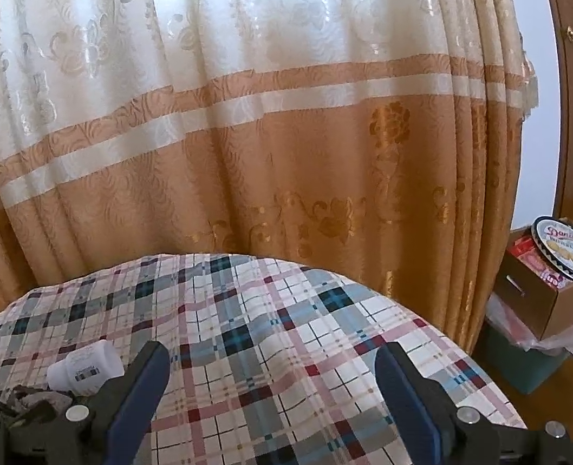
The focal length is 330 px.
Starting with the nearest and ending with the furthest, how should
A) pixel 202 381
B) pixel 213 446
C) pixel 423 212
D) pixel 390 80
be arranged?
pixel 213 446 < pixel 202 381 < pixel 390 80 < pixel 423 212

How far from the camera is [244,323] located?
248 millimetres

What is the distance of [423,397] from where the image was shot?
0.259 ft

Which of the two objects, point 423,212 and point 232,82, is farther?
point 423,212

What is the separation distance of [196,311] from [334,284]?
118mm

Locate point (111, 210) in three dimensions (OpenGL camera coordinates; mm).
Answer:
(-220, 31, -379)

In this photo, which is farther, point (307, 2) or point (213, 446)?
point (307, 2)

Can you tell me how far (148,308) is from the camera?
0.925 feet

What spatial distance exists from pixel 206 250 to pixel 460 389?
12.80 inches

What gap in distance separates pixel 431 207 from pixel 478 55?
29.0 cm

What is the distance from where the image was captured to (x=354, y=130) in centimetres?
48.7

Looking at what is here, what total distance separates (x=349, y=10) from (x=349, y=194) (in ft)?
1.001

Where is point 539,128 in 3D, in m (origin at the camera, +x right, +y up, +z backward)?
(0.769, 0.332, -0.758)

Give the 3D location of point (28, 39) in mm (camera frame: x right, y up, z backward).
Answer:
(-308, 247, -263)

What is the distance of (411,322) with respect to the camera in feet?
0.698

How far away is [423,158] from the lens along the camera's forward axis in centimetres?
52.4

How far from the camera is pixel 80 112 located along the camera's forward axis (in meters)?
0.329

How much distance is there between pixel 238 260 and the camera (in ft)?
1.078

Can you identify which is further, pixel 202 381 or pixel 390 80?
pixel 390 80

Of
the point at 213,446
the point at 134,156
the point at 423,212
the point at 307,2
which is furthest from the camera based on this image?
the point at 423,212

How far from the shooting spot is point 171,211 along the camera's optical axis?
0.379 metres

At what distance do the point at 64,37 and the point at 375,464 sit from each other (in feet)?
1.630

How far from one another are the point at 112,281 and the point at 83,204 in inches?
4.54
